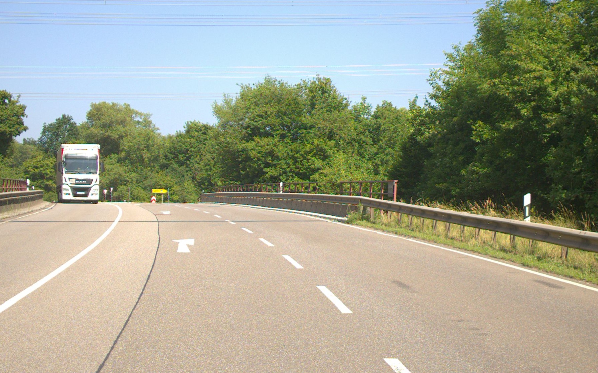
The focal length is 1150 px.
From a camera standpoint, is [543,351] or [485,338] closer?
[543,351]

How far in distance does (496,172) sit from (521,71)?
3.35m

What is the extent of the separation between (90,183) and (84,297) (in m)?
64.7

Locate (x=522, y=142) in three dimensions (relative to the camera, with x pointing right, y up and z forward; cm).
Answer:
(688, 134, 3532)

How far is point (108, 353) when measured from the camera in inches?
374

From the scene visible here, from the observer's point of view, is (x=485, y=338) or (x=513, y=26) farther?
(x=513, y=26)

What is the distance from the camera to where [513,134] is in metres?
34.5

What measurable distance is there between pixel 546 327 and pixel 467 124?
2812cm

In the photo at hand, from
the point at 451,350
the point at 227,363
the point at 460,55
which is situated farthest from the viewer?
the point at 460,55

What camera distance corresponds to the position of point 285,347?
32.9 ft

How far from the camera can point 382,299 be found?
1380 centimetres

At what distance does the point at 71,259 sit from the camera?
19.5 meters

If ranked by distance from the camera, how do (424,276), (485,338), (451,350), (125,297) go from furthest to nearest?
(424,276) → (125,297) → (485,338) → (451,350)

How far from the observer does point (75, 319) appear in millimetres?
11642

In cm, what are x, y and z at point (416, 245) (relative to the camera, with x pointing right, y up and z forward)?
(249, -124, 2442)

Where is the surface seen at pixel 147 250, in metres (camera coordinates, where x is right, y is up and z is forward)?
(-2.89, -1.22, 21.95)

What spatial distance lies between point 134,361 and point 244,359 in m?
0.88

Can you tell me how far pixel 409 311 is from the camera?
41.5 feet

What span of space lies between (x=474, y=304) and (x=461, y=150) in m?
25.8

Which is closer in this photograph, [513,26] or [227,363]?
[227,363]

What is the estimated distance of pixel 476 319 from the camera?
466 inches

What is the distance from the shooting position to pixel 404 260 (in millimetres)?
20099

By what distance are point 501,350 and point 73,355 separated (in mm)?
3626
